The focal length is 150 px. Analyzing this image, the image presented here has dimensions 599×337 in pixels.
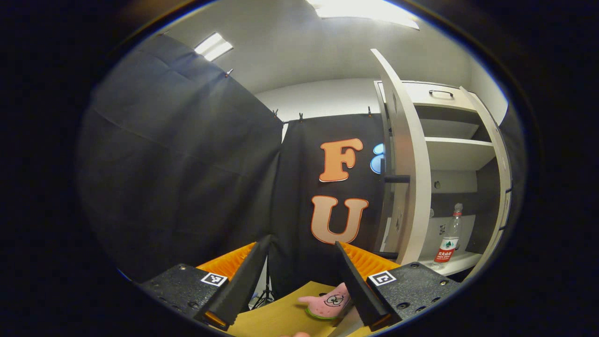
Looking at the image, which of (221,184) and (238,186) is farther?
(238,186)

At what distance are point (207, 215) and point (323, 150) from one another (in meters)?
0.76

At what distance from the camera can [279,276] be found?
0.79m

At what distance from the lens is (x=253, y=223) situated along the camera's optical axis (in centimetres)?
74.8

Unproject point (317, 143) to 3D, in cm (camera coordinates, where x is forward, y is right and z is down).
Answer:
(95.4, 12.3, -20.5)

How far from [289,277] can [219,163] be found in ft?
3.16

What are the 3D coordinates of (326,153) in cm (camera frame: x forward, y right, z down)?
(91.0, 17.2, -12.2)

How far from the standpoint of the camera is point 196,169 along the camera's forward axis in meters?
0.45

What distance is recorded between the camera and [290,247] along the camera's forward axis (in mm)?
849

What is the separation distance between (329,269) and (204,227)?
75.3 centimetres

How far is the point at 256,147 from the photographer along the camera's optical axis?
79.2 centimetres

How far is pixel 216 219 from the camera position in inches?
20.53

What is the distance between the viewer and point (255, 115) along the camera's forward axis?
2.540 ft

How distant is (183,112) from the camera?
366 mm

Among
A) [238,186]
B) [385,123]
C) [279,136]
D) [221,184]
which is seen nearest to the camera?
[385,123]

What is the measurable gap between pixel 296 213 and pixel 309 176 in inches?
10.94

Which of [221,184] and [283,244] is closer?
[221,184]
